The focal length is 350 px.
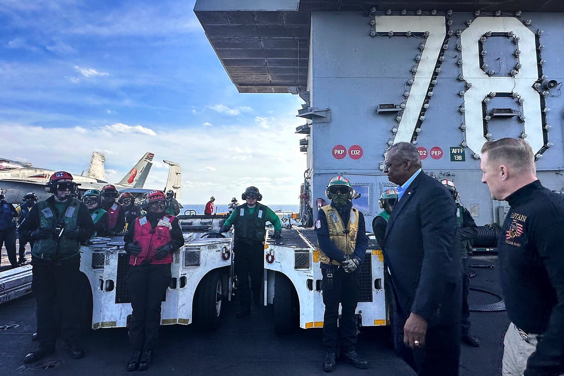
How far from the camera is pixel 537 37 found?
1063 centimetres

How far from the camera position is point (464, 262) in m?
4.95

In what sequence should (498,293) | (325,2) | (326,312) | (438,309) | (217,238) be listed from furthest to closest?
(325,2) → (498,293) → (217,238) → (326,312) → (438,309)

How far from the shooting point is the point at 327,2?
980 centimetres

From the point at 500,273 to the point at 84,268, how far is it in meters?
4.54

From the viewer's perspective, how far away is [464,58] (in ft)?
33.9

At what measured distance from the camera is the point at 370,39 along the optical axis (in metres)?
10.3

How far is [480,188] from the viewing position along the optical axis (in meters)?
9.93

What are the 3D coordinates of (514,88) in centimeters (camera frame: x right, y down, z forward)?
(673, -289, 1030)

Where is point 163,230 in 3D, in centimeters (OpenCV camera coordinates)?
(-141, 50, 406)

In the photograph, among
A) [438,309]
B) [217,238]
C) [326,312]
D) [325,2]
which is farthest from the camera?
[325,2]

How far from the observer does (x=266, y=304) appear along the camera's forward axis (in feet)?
16.7

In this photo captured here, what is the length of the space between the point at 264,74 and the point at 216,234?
11.5 m

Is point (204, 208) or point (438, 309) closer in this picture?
point (438, 309)

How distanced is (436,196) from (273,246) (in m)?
2.72

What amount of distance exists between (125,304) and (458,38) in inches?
436

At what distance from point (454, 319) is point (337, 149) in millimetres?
8240

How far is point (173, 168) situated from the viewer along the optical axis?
3399 cm

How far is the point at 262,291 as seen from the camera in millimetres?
6135

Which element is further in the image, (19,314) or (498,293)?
(498,293)

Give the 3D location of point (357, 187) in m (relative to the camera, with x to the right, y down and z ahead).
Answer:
(2.15, 0.00, 9.97)

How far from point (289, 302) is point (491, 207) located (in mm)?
8185

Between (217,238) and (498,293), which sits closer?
(217,238)
